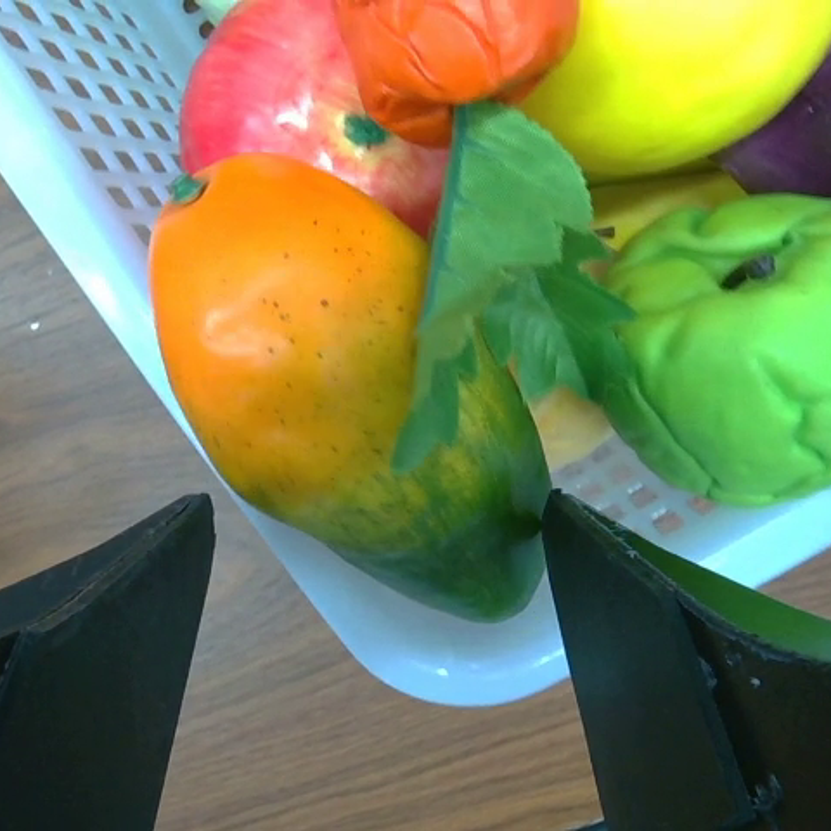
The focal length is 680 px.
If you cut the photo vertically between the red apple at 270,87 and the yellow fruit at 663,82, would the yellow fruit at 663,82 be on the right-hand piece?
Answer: yes
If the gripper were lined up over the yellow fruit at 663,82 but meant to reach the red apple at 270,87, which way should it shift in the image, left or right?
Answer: left
